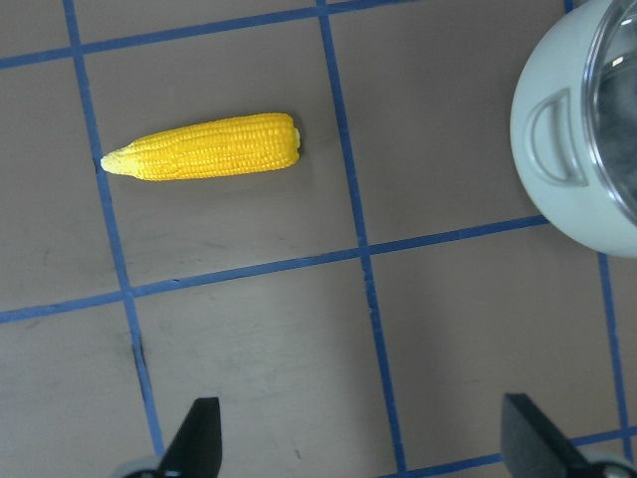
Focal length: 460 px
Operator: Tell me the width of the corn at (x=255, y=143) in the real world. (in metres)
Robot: 0.048m or so.
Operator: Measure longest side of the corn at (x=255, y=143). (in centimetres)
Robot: Probably 18.3cm.
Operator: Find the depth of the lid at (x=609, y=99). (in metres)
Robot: I'd say 0.422m.
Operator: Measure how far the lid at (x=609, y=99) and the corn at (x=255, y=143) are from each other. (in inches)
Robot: Estimated: 12.9in.
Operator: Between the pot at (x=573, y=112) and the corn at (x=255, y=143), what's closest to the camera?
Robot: The pot is nearer.
